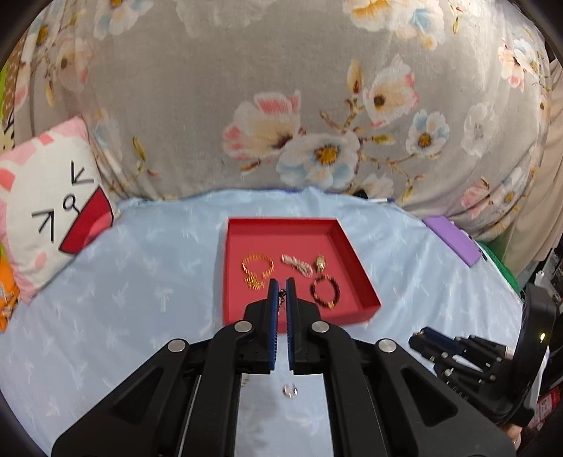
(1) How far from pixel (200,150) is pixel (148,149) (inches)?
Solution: ~5.4 in
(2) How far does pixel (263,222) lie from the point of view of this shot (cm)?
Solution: ~46.2 cm
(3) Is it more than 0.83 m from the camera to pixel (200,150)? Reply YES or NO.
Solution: NO
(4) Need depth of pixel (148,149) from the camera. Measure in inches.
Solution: ~16.9 in
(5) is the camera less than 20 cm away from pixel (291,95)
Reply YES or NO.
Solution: NO
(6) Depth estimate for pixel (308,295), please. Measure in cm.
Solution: ~37.1 cm
